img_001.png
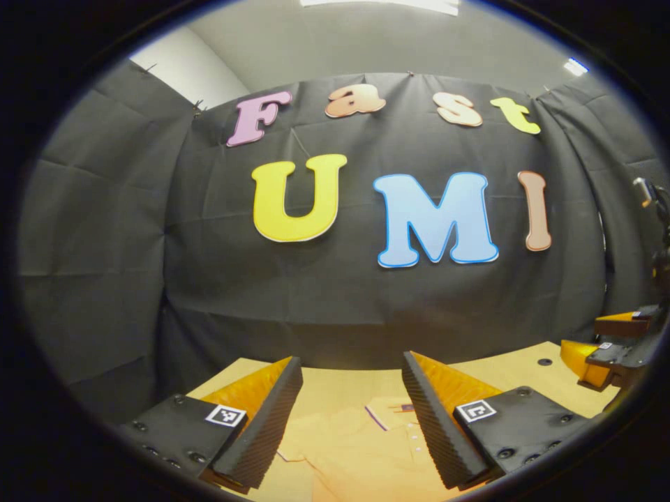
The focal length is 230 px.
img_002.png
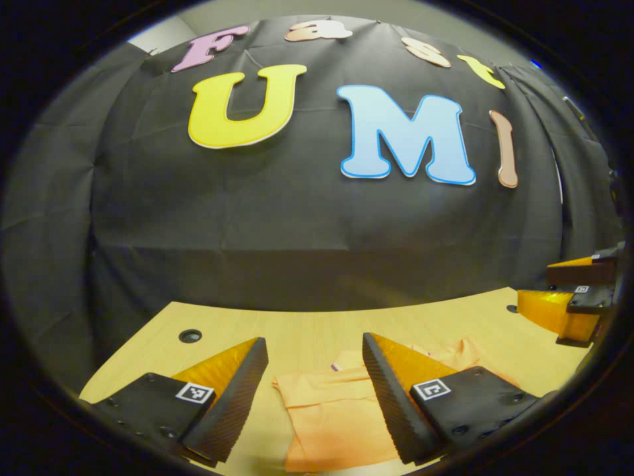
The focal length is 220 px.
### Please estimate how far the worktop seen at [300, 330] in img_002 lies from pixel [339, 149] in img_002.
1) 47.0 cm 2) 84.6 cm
1

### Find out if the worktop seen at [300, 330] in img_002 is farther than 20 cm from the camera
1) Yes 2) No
1

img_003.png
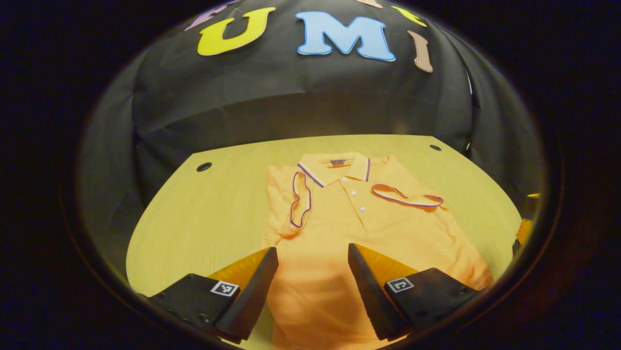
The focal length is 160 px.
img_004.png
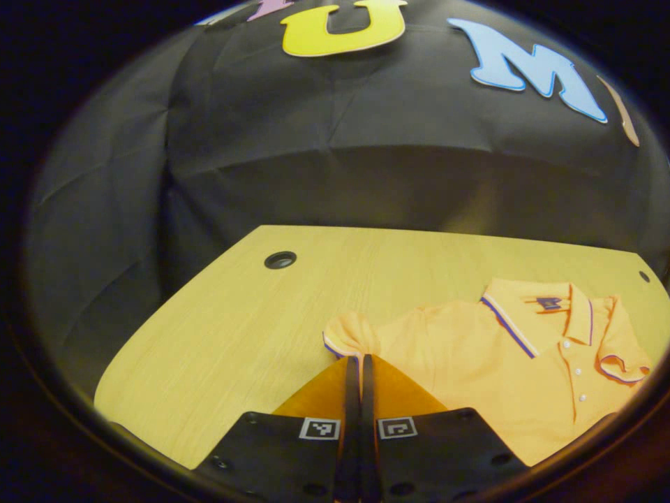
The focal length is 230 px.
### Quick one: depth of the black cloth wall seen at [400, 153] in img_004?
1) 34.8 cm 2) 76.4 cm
1

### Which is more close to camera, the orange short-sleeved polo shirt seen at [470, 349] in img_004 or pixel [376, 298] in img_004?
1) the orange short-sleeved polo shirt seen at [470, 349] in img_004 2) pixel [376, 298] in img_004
1

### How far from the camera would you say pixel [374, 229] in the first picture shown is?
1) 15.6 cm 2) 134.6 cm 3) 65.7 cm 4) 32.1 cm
3

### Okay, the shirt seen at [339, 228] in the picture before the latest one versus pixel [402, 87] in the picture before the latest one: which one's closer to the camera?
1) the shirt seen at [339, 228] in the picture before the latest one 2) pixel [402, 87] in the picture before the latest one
1

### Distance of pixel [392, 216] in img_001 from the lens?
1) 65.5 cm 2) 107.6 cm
1

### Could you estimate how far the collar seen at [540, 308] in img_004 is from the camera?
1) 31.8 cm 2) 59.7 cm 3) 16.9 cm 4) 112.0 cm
3

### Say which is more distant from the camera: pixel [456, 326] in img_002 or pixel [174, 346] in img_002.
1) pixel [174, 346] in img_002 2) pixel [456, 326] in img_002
2

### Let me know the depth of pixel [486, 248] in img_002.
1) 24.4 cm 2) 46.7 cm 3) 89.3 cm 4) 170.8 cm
2

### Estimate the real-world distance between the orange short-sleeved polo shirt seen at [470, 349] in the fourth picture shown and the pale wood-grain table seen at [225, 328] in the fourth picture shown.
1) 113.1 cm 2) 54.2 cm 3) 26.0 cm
3

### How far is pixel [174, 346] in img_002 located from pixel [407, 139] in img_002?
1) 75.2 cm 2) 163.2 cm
1

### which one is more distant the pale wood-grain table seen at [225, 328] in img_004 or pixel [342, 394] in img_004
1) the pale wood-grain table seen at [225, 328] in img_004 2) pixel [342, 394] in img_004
1

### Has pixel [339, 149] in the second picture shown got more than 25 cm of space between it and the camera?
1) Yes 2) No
1

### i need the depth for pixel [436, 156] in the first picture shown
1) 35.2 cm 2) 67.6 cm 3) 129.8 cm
2

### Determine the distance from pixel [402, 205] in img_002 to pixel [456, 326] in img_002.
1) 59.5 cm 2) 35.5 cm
2

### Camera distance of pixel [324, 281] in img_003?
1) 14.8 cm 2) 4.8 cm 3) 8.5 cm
1

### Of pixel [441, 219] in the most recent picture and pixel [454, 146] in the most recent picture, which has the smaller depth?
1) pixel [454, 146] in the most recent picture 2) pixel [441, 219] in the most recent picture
1

